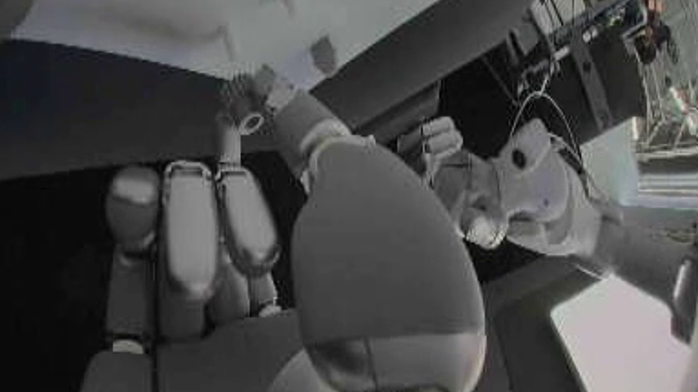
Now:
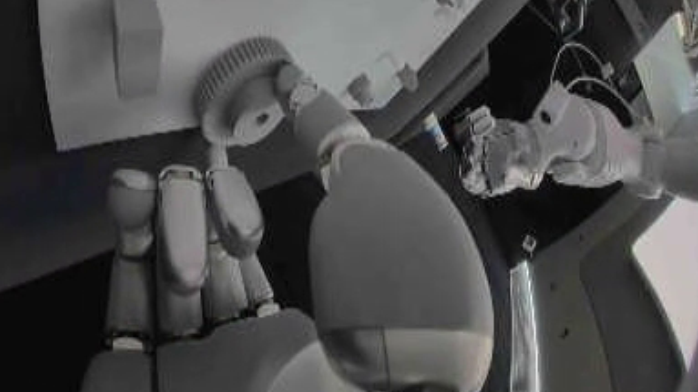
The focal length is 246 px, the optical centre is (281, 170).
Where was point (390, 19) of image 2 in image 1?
out of view
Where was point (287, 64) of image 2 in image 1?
moved
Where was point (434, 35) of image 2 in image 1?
[374, 10]
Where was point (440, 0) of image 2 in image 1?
out of view
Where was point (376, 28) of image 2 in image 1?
out of view
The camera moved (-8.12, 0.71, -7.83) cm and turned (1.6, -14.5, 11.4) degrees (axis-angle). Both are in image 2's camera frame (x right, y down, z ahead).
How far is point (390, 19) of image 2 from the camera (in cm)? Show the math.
In image 1: out of view, so can't triangulate
Depth by eye: about 16.2 cm
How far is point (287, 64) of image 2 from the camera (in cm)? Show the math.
In image 1: it moved, so can't triangulate
Depth by eye: about 11.5 cm
